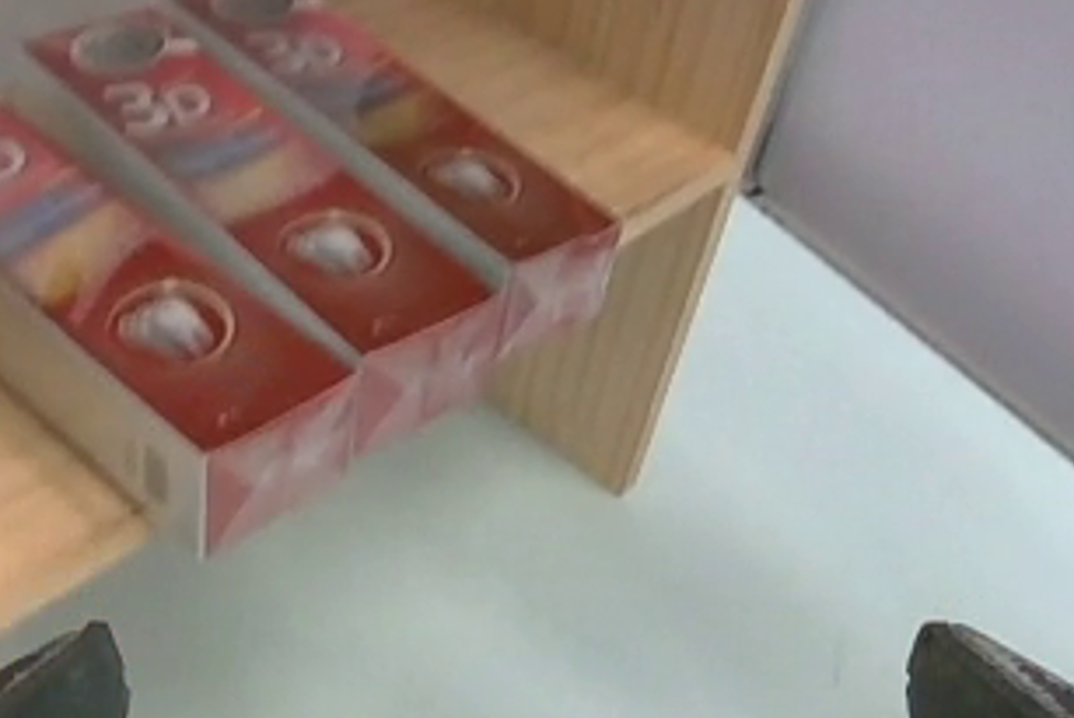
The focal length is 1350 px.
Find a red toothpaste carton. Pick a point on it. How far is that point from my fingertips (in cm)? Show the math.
Where the fingertips would meet: at (503, 638), depth ≈ 14.9 cm
Red toothpaste carton: at (152, 362), depth ≈ 37.0 cm
Forward = object depth − fingertip depth = 37.0 − 14.9 = 22.1 cm
Right of the fingertips ≈ -9.9 cm
Down from the fingertips ≈ -4.9 cm
Straight-line distance = √(forward² + right² + down²) = √(22.1² + (-9.9)² + (-4.9)²) = 24.7 cm
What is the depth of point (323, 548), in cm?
65.9
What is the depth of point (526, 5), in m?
0.622
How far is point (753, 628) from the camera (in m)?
0.683
